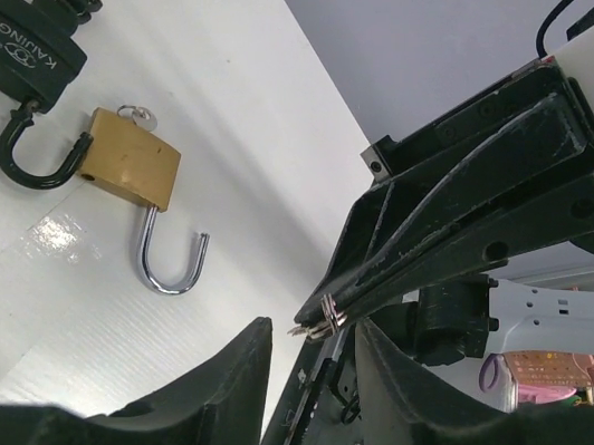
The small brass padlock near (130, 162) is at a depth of 304 millimeters.
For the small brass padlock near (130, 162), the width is 60 millimeters.
